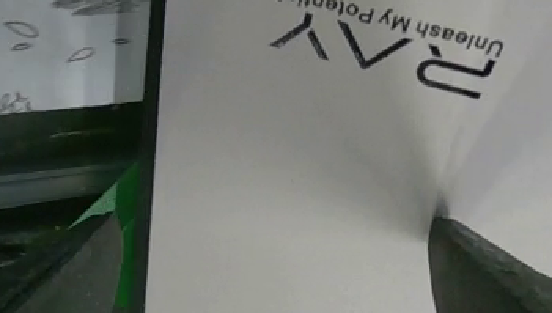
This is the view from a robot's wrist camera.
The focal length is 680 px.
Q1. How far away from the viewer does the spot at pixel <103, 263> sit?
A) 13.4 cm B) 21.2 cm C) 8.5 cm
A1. A) 13.4 cm

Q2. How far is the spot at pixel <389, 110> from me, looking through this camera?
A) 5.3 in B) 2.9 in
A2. A) 5.3 in

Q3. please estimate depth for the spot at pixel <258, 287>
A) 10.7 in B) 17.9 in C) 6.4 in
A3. C) 6.4 in

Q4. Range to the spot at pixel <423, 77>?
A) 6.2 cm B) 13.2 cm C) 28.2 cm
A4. B) 13.2 cm

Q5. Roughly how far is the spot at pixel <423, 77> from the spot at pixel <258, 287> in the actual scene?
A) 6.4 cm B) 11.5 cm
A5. A) 6.4 cm

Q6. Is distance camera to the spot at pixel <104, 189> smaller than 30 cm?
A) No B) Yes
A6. B) Yes

